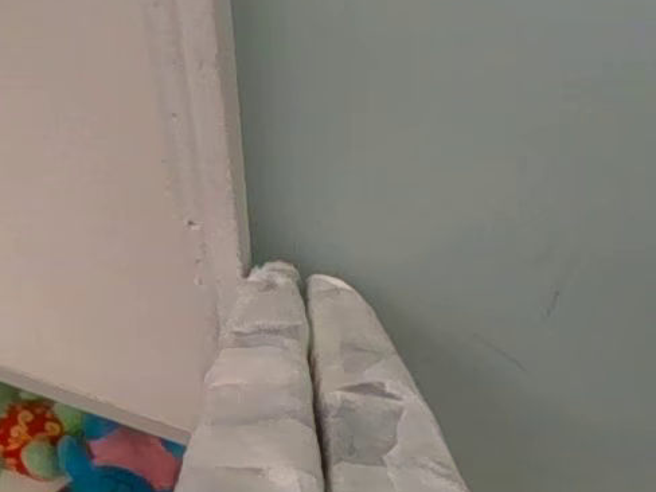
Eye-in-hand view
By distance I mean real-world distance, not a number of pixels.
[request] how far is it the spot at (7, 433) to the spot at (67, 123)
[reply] ~43.3 cm.
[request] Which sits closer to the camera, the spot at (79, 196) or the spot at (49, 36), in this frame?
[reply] The spot at (79, 196).
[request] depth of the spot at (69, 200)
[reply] ~48.4 cm.
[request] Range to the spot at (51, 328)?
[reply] ~42.2 cm.
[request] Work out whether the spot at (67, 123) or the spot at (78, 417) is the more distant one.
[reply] The spot at (78, 417).
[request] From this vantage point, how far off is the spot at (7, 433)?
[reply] ~83.0 cm.
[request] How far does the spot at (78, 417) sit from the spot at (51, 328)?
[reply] ~47.6 cm.
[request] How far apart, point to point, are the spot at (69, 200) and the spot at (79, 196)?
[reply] ~0.7 cm.
